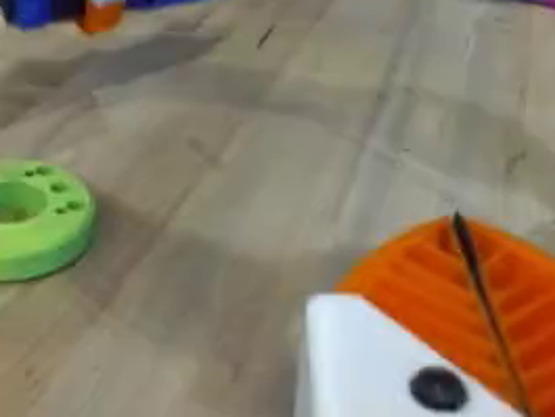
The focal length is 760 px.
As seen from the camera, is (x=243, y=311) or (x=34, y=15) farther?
(x=34, y=15)

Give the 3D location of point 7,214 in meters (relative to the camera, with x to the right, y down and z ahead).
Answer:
(-0.158, 0.004, 0.444)

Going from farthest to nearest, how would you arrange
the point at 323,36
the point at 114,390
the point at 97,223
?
the point at 323,36
the point at 97,223
the point at 114,390

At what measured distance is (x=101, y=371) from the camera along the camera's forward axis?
370 mm

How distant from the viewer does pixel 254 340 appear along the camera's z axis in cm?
40.1

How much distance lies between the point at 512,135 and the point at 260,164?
222mm

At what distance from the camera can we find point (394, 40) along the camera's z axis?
746 mm

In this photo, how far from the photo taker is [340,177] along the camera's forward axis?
53.6 centimetres

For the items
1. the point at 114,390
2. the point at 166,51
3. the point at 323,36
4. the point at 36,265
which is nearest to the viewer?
the point at 114,390

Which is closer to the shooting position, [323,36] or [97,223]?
[97,223]

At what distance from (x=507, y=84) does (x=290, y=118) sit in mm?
231

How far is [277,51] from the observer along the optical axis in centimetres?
68.8

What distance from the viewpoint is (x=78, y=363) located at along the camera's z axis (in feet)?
1.219

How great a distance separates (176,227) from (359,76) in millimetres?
274

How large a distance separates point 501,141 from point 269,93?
190 mm

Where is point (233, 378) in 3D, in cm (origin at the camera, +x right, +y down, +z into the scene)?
(-2.2, 8.4, 37.8)

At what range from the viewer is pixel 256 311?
41.8cm

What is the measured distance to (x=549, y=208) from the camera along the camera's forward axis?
21.28 inches

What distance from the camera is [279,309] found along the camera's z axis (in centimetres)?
42.2

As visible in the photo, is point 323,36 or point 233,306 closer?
point 233,306

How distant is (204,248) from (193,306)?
50mm

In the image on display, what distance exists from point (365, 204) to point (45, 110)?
0.797 feet

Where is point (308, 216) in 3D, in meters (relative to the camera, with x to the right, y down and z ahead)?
(0.020, 0.005, 0.494)
